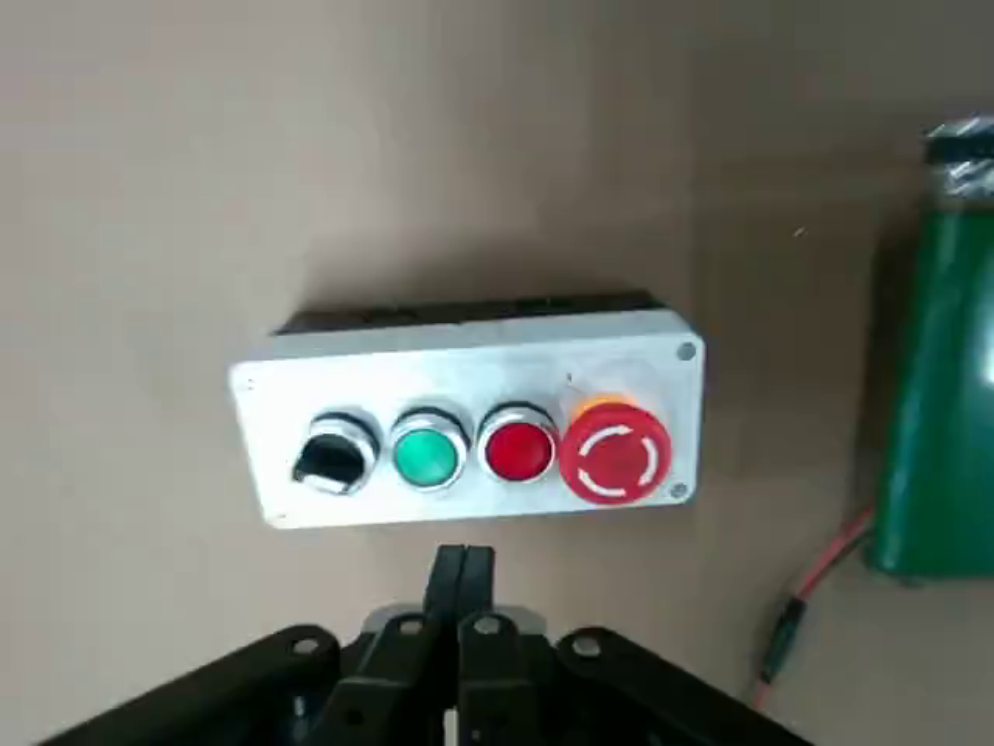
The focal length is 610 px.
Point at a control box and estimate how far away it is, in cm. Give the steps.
Position in the image: (550, 404)
Endpoints: (242, 424), (701, 396)
Apparent size = √((701 - 242)² + (424 - 396)²) = 460 px
Physical size ≈ 16.9 cm
Depth = focal length · physical size / apparent size = 610 · 16.9 / 460 = 22.4 cm
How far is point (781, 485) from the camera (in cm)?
30.9
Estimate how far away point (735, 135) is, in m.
0.247
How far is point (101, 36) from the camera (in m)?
0.232
